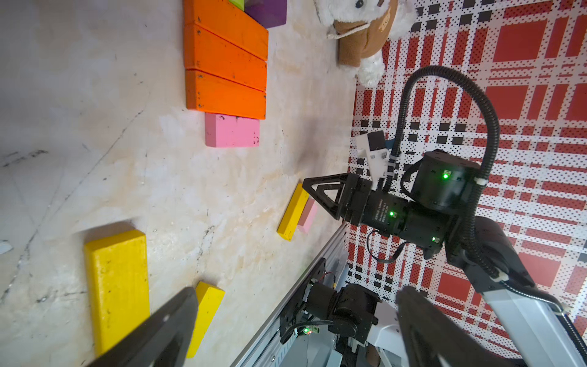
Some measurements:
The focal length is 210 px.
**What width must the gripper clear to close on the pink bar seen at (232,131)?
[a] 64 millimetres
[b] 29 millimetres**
b

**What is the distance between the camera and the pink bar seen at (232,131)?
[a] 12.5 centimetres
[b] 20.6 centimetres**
b

